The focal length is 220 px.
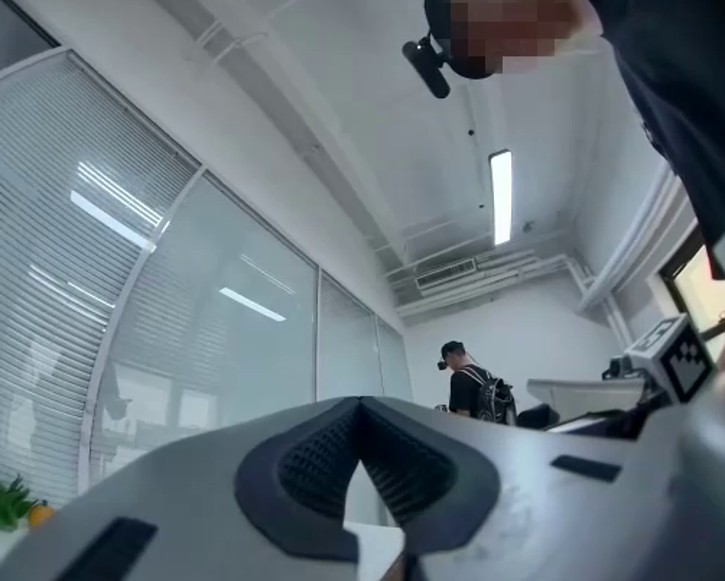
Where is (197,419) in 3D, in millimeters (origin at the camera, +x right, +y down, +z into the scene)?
(-611, 489, 622)

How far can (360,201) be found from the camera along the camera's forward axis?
2680 mm

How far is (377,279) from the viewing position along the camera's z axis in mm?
3181

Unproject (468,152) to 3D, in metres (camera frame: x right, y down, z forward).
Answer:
(1.196, -1.532, 2.058)

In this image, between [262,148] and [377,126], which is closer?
[262,148]

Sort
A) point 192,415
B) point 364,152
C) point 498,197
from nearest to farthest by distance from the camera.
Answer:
point 192,415
point 498,197
point 364,152

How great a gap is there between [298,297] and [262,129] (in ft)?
5.24

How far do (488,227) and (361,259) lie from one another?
2034 millimetres

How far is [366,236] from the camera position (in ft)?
10.45

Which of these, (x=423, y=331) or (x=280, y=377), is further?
(x=423, y=331)

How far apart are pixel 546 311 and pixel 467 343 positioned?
1.39 meters

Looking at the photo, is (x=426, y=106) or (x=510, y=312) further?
(x=510, y=312)

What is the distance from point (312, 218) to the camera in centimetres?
198.1

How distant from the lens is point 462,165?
219.8cm

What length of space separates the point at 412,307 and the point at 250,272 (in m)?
2.79

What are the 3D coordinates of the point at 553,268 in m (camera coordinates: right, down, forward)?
(2.883, -0.322, 2.688)

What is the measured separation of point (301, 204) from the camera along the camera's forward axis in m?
1.86

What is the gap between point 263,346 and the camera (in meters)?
1.05

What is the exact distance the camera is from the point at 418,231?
3079 millimetres

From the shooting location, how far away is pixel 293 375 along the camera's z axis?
117.0cm

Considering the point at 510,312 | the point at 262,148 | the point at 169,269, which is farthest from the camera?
the point at 510,312

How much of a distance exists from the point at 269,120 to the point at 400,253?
2436 millimetres

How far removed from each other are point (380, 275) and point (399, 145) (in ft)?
6.24
